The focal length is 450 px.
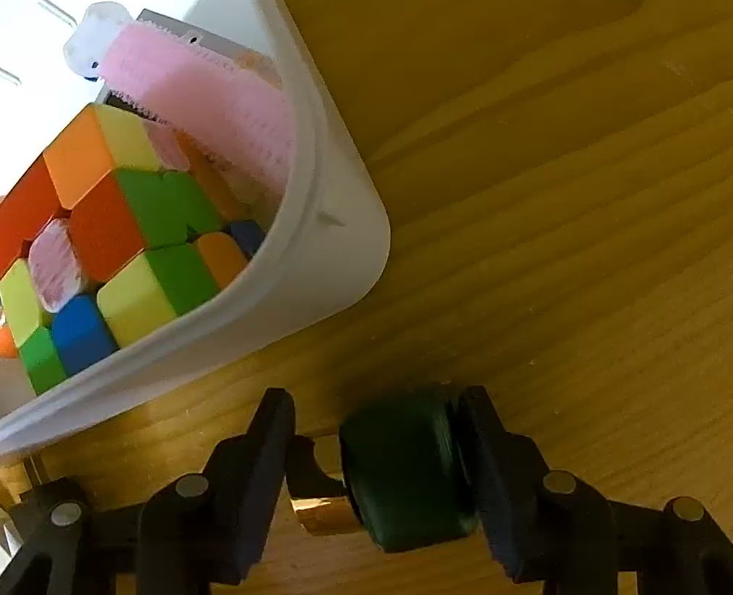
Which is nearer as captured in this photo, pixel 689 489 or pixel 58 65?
pixel 689 489

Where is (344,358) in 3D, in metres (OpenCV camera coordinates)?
(-0.007, 0.019, 0.138)

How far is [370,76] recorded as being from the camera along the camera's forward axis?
0.460 feet

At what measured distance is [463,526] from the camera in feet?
0.31

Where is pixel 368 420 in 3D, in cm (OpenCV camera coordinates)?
(0.0, 3.0, 10.4)

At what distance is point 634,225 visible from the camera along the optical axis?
116mm

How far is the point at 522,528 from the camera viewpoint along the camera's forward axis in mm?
66

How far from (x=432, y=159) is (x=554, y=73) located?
0.05 meters

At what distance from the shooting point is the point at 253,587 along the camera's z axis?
144mm

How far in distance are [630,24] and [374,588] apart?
0.720ft

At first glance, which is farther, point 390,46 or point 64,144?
point 390,46

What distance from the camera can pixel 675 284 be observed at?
112 millimetres

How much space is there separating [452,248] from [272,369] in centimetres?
7.0

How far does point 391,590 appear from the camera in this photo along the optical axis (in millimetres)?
130

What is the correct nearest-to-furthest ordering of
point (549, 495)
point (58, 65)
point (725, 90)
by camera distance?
point (549, 495) < point (725, 90) < point (58, 65)

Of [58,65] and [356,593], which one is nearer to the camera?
[356,593]

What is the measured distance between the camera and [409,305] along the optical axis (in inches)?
5.25

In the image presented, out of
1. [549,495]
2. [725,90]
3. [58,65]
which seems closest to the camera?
[549,495]

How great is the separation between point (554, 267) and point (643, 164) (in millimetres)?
46

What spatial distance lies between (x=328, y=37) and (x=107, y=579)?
0.17m

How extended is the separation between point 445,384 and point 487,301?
27mm

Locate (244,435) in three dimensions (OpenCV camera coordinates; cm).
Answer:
(-2.8, 3.2, 9.6)

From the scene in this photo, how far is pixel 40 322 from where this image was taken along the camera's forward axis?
8.3 cm
